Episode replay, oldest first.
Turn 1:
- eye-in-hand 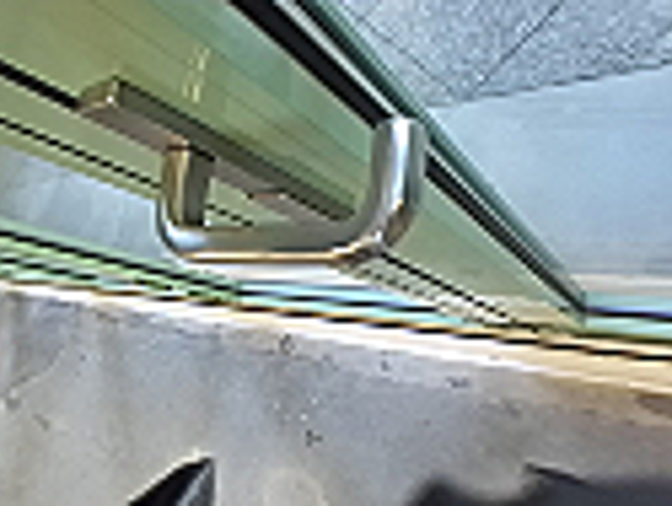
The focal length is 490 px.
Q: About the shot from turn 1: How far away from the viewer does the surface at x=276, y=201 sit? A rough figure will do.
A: About 0.3 m
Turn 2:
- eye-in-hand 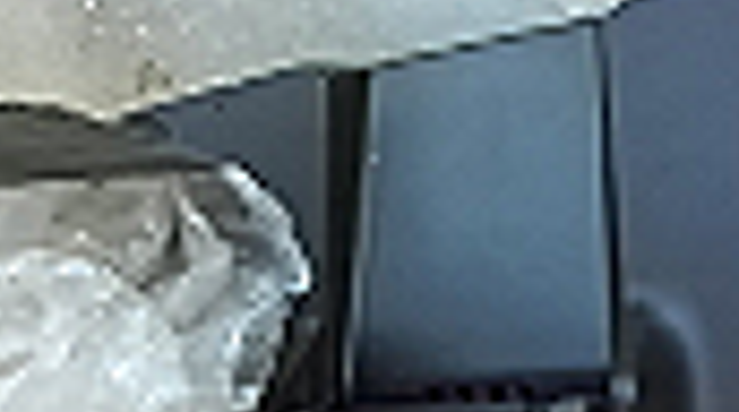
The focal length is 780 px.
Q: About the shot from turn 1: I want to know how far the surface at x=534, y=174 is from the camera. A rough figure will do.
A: About 1.2 m
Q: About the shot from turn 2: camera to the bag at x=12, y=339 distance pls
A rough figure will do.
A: About 0.3 m
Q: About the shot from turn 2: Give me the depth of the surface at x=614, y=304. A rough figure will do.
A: About 0.4 m
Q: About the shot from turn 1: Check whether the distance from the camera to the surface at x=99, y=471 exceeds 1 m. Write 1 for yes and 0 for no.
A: 1
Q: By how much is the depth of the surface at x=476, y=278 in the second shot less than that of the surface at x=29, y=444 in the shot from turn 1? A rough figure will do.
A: 1.7 m
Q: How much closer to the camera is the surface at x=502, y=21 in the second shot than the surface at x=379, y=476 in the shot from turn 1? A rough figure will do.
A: 0.5 m
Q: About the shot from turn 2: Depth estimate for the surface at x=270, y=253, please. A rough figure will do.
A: About 0.4 m
